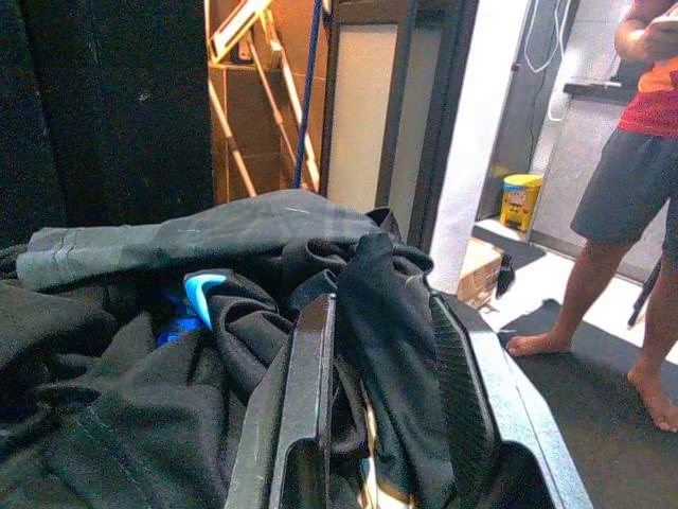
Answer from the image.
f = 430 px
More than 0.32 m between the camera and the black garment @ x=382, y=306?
no
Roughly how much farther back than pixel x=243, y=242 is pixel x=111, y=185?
0.137 m
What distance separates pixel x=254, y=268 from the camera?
0.232 m
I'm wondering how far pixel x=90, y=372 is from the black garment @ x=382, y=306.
0.129 m
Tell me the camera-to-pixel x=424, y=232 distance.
1.083 m
